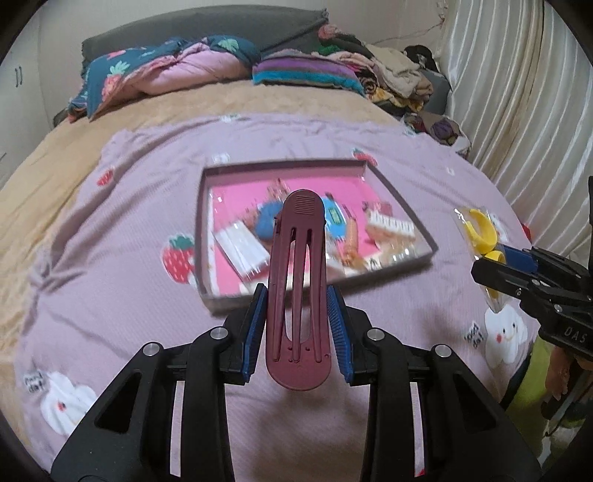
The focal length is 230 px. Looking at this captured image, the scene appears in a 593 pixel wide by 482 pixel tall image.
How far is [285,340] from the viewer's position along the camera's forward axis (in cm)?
10.3

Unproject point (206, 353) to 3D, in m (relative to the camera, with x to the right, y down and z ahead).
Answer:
(-0.030, 0.039, 0.066)

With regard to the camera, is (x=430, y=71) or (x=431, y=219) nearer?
(x=431, y=219)

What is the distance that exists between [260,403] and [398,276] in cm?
22.3

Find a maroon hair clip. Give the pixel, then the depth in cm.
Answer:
[298, 293], 11.6 cm

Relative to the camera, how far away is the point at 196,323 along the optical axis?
0.208 metres

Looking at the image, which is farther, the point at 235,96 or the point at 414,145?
the point at 235,96

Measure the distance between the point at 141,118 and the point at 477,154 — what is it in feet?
6.604

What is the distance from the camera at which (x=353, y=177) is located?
1.384ft

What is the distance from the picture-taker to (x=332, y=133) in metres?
0.551

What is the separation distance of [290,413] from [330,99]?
1.029 meters

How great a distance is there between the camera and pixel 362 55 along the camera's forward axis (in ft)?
4.309

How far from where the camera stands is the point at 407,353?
6.9cm

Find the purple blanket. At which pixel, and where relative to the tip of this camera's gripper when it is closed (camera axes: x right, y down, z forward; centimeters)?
[111,230], offset (-27.4, -4.4, 12.8)

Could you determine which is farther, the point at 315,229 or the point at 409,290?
the point at 409,290

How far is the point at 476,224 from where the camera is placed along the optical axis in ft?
0.456

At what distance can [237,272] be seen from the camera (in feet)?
0.827

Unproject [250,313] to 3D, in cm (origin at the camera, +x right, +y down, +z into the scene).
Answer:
(-2.0, 3.3, 9.3)

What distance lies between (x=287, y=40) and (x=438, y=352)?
212.2 centimetres
